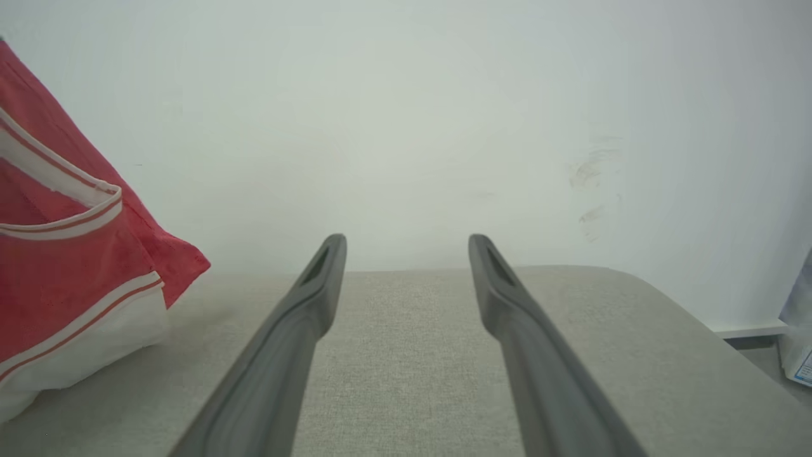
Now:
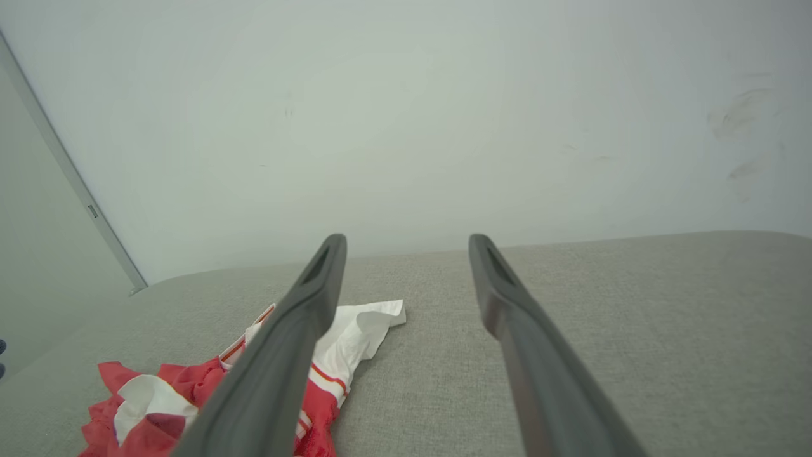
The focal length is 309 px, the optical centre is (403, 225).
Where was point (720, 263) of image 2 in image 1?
[559, 294]
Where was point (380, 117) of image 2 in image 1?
[279, 130]
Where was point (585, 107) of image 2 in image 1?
[470, 148]
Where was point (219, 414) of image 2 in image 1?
on the gripper
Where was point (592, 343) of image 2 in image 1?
[442, 366]
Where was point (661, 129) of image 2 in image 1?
[529, 175]
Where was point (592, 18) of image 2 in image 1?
[479, 72]
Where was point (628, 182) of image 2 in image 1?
[503, 217]
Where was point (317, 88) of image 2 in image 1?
[212, 90]
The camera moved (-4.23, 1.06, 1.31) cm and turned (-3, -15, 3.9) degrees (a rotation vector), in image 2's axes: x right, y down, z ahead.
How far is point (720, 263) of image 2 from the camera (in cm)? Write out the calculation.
In image 1: (559, 294)
Lens distortion: too large to triangulate
Depth by eye ≈ 31.1 cm
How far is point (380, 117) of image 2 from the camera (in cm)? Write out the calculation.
In image 1: (279, 130)
Lens distortion: small
Without the rotation = (279, 130) rotated by (3, 15, -3.9) degrees = (358, 125)
Disparity in x = 358 − 380 = -22 px
Pixels from centre = 358 − 403 = -45 px
Depth = (focal length × move right − pixels from centre × move ahead) ÷ disparity = (309 × (-4.23) − (-45) × 1.31) ÷ (-22) = (-1307.07 − (-58.95)) ÷ (-22) = -1248.12 ÷ (-22) = 56.7 cm
